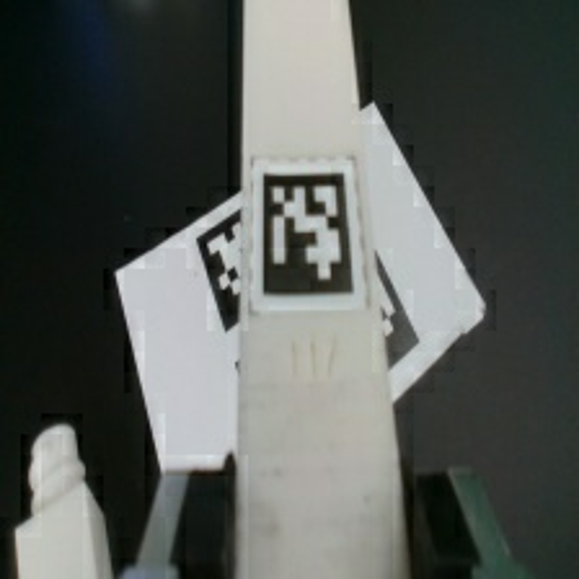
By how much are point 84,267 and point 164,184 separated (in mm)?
62

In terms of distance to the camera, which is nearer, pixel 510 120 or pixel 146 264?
pixel 146 264

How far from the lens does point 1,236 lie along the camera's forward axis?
27.7 cm

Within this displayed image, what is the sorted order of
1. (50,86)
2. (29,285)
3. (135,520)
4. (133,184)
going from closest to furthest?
(135,520), (29,285), (133,184), (50,86)

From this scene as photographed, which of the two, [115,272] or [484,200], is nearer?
[115,272]

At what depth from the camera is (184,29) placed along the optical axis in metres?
0.36

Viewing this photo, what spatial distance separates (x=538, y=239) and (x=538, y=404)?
79mm

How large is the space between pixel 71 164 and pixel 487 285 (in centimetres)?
30.1

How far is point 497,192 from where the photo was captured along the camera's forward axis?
1.022ft

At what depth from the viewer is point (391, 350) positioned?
0.26m

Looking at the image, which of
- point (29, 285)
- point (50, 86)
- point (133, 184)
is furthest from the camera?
point (50, 86)

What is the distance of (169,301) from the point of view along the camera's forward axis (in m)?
0.27

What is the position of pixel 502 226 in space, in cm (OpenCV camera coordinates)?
(15.4, -2.4, 30.1)

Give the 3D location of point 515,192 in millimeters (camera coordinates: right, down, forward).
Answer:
(169, -40, 313)

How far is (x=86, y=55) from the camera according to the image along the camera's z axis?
0.34 metres

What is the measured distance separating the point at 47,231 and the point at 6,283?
31 millimetres

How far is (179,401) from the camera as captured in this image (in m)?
0.24

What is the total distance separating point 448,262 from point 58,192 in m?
0.28

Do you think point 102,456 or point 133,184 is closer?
point 102,456

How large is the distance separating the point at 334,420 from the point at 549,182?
306 mm

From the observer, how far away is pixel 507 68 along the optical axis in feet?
1.18

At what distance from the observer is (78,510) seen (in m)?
0.19

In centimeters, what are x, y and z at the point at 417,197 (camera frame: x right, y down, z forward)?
(9.3, -3.7, 30.6)
